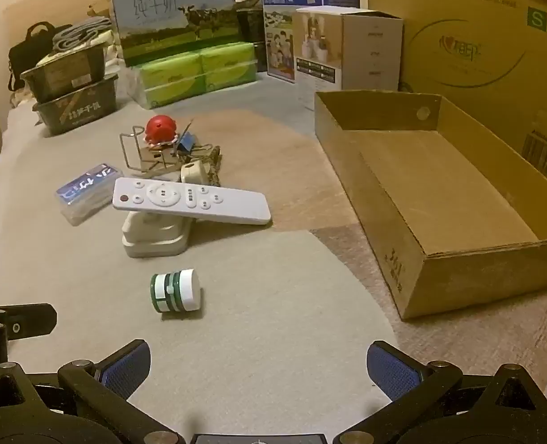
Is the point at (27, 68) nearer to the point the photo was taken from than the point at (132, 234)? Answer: No.
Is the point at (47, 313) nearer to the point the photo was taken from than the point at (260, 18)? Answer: Yes.
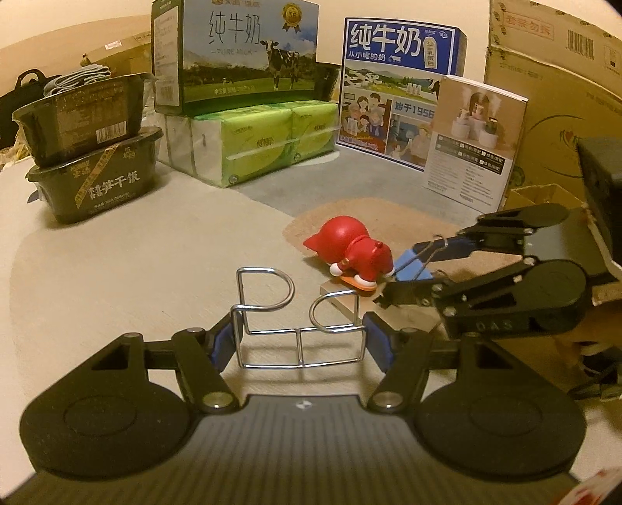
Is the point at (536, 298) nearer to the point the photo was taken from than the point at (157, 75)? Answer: Yes.
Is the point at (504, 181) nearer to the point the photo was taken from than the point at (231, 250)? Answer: No.
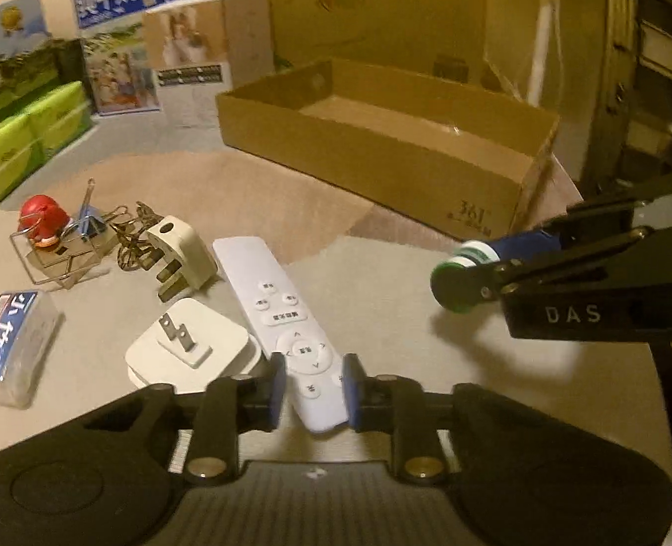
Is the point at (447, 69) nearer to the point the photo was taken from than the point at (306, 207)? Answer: No.
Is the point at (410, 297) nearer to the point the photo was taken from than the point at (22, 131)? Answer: Yes.
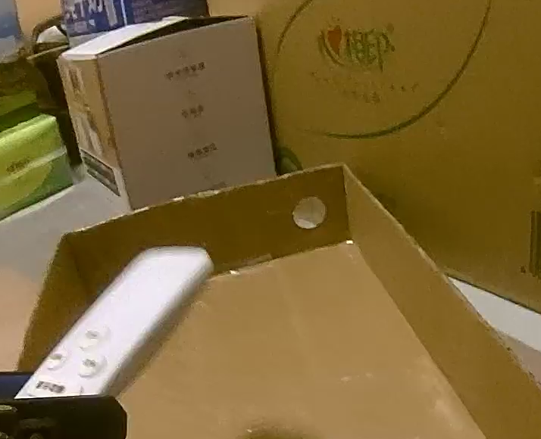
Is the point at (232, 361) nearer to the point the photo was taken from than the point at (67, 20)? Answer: Yes.
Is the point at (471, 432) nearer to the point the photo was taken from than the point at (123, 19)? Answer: Yes.
